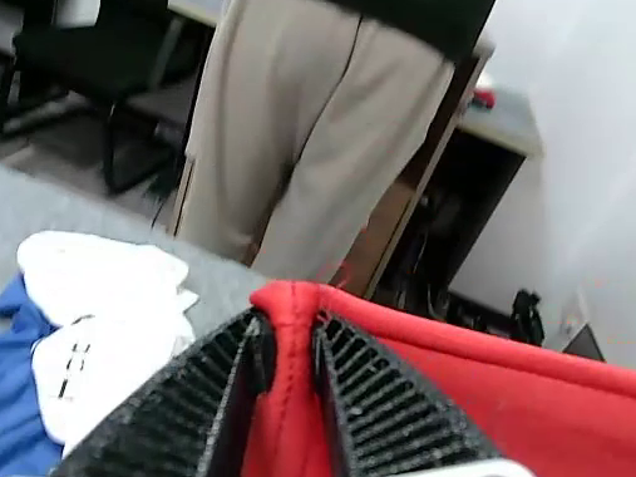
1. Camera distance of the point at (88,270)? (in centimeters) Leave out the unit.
57
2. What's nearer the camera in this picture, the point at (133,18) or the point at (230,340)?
point at (230,340)
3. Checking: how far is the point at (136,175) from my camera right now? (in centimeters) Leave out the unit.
196
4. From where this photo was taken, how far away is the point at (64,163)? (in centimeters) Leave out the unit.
193
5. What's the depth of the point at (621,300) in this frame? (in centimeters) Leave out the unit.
134
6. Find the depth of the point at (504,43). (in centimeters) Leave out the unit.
151
